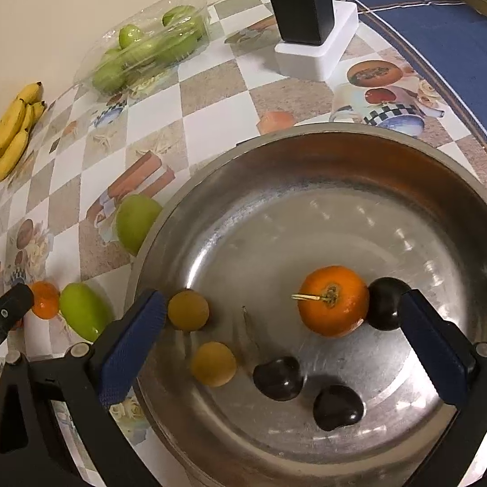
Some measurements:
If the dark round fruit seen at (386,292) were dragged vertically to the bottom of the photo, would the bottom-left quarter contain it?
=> no
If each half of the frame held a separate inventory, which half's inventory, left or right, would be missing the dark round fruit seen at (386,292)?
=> left
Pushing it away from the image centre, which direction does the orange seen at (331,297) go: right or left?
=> right
